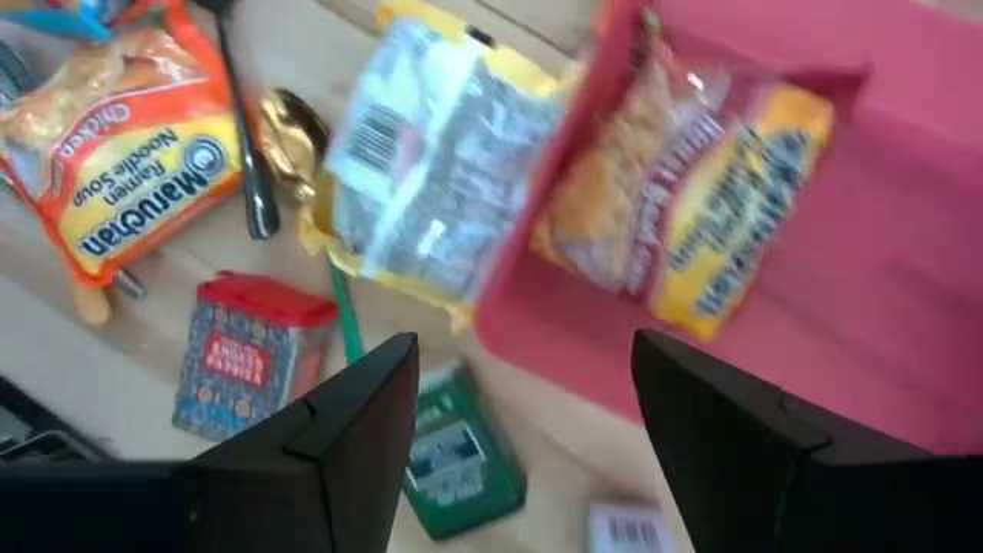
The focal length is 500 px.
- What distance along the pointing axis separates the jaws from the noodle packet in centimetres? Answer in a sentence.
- The fingertips would draw even with the noodle packet after a forward move of 10.9 centimetres.
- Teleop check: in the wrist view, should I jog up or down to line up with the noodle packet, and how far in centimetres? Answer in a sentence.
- In the gripper's frame, the noodle packet sits relative to its pointing line, up or down, at 0.8 centimetres up.
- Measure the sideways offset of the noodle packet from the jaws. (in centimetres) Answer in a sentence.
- The arm's lateral step to align the jaws with the noodle packet is 7.7 centimetres to the right.
